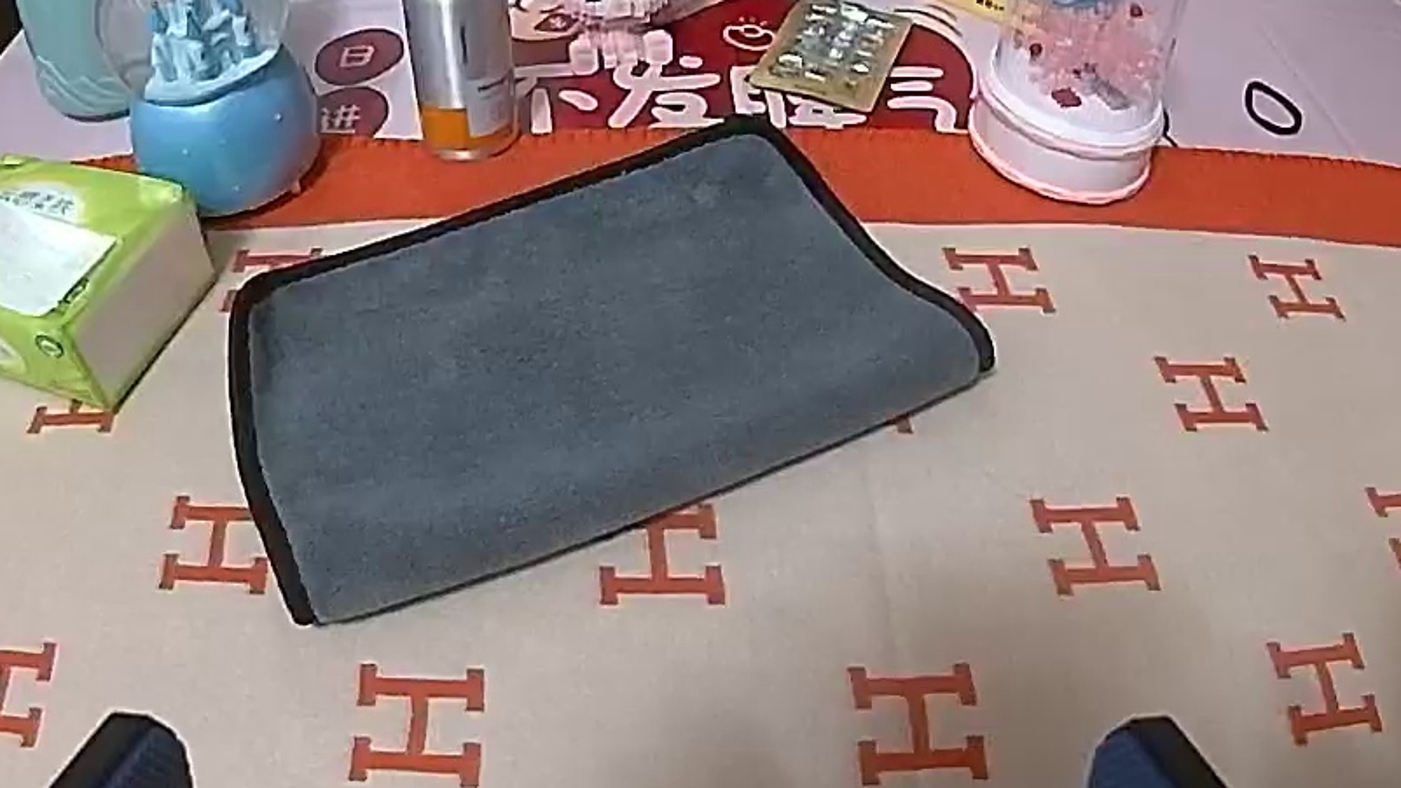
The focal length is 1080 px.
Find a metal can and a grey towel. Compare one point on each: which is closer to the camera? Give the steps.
Metal can: pixel (458, 44), depth ≈ 49.7 cm
Grey towel: pixel (584, 359), depth ≈ 44.3 cm
Depths: 44.3 < 49.7
Closer to the camera: grey towel
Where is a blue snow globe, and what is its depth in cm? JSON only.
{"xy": [217, 79], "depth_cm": 48.1}
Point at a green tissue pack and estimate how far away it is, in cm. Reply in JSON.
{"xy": [51, 280], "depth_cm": 41.4}
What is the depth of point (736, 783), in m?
0.34
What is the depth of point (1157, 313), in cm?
47.1
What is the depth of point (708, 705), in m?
0.36
